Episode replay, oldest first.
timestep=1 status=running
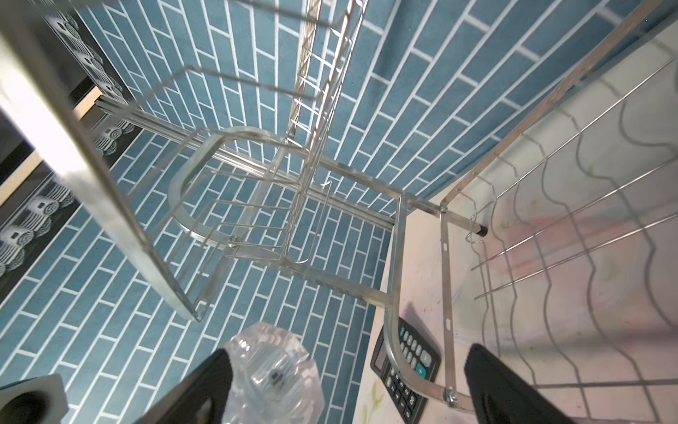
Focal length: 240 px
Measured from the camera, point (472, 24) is 12 inches away.
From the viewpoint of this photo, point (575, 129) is 12 inches away.
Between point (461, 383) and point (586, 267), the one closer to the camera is point (586, 267).
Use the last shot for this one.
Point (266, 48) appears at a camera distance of 17 inches.
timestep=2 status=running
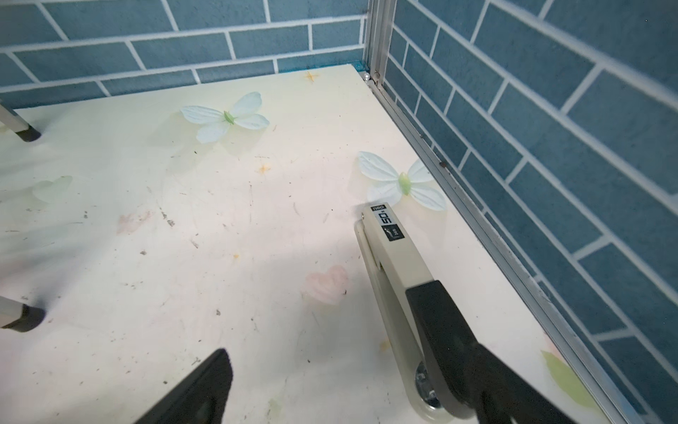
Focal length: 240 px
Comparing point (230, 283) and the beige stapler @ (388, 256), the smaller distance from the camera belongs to the beige stapler @ (388, 256).
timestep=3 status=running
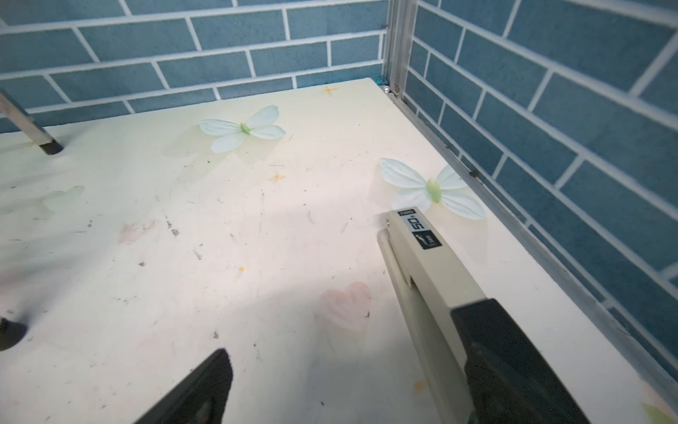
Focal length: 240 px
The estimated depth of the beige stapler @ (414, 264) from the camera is 6 inches.
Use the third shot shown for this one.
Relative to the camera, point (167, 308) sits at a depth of 7 inches.
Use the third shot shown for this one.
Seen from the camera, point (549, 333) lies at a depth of 6 inches.
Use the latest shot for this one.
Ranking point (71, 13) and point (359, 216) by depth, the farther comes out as point (71, 13).
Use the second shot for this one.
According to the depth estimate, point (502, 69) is 9 inches from the camera.
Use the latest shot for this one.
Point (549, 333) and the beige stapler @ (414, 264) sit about 4 inches from each other.
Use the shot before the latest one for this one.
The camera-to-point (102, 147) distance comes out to 11 inches.
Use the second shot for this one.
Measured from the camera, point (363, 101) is 14 inches away.
